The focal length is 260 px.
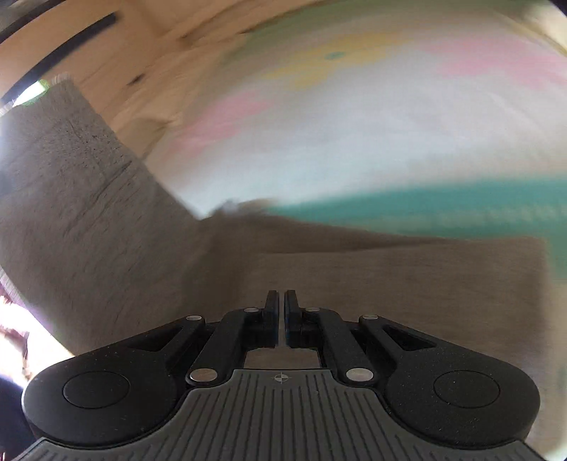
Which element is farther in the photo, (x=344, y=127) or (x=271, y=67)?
(x=271, y=67)

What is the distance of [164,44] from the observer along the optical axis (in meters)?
0.982

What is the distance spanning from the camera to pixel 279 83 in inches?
21.15

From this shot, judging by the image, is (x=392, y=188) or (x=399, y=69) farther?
(x=399, y=69)

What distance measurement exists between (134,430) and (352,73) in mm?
555

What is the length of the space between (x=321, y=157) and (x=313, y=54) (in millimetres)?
420

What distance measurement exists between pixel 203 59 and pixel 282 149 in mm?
850

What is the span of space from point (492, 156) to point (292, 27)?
2.983ft

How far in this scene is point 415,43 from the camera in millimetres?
396

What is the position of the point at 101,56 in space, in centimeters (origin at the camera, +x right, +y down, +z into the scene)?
(-79.7, -79.2, 74.5)

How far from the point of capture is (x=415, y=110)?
300mm

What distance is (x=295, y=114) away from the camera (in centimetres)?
43.7

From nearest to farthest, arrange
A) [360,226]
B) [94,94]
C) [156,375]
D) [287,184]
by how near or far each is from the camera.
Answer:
1. [156,375]
2. [360,226]
3. [287,184]
4. [94,94]

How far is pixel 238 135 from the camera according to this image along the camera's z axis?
1.600ft

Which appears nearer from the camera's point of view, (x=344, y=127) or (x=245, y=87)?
(x=344, y=127)

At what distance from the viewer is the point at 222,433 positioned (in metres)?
0.040

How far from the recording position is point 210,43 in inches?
38.41

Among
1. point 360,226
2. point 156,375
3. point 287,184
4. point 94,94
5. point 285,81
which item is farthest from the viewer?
point 94,94

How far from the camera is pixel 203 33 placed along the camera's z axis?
3.237 feet

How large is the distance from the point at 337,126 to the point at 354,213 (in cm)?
16.3

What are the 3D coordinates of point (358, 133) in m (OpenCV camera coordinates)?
(0.100, -0.141, 0.328)

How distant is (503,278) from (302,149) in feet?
0.983

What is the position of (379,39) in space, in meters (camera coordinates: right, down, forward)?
(0.223, -0.465, 0.464)
